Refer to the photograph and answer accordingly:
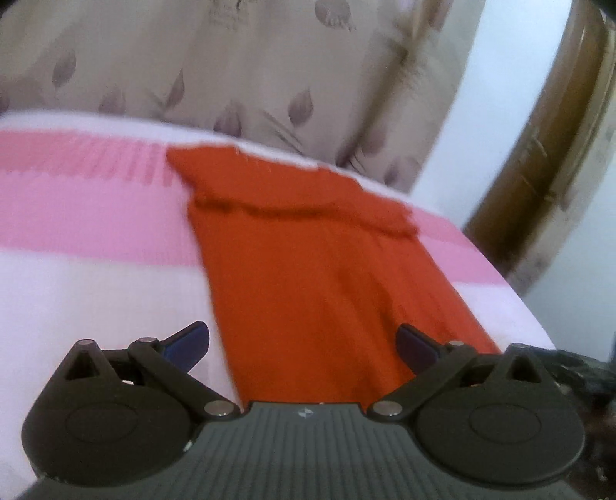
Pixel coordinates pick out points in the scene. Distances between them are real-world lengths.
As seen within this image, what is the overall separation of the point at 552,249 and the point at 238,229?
159.9 centimetres

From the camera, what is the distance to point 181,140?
0.436m

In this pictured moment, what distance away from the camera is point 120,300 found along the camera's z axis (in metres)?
0.173

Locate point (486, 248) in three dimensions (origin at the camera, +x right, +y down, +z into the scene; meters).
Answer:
(0.842, -0.030, 1.151)

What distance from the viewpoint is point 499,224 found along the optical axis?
1067 mm

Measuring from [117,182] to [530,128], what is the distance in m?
1.236

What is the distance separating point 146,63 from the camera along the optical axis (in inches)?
14.67

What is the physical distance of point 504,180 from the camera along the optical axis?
2.938 ft

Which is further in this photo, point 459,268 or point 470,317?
point 459,268

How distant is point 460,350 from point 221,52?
1.801 feet

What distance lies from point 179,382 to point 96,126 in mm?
508

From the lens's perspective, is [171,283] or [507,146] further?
[507,146]

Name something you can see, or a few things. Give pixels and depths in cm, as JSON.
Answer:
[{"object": "beige leaf-print curtain", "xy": [231, 69], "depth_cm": 43.8}, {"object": "orange garment", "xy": [308, 269], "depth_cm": 28.8}, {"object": "bed cover", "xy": [96, 289], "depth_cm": 16.7}]

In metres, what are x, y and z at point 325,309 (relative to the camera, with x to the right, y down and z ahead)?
(0.018, 0.048, 0.250)

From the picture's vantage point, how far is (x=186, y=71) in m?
0.405

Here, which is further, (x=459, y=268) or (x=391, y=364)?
(x=459, y=268)

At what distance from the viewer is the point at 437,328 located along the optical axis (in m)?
0.298

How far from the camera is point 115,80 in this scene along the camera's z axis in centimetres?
37.0
